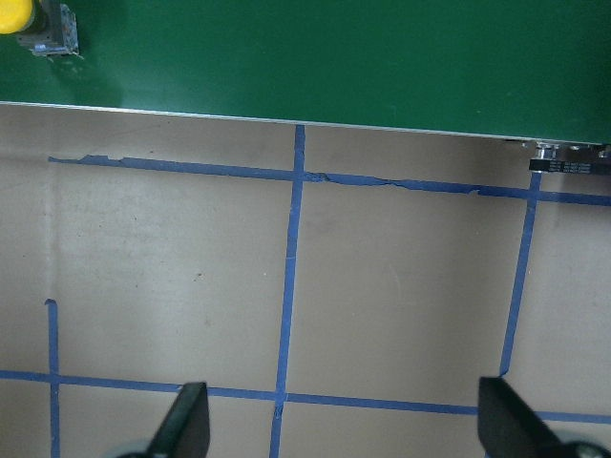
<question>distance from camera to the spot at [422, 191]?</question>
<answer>Estimated at 0.448 m.</answer>
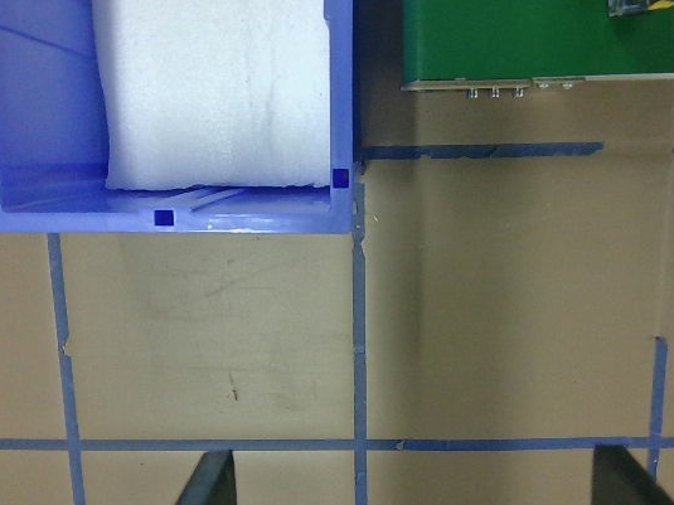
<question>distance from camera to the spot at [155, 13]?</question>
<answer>Estimated at 0.404 m.</answer>
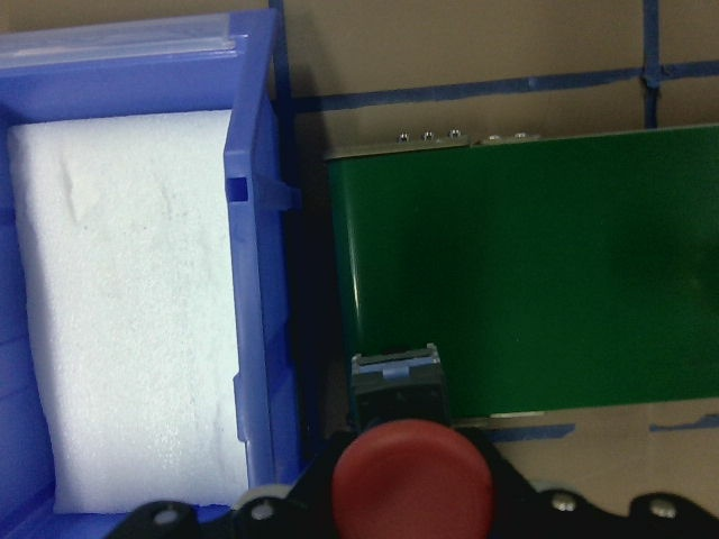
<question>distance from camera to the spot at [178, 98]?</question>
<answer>Estimated at 0.317 m.</answer>
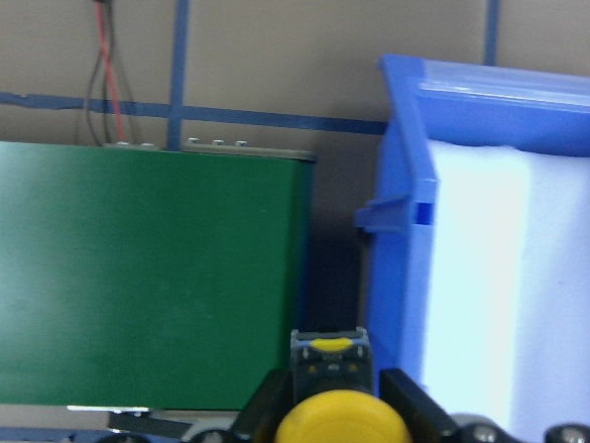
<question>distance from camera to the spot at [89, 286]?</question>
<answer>Estimated at 0.273 m.</answer>
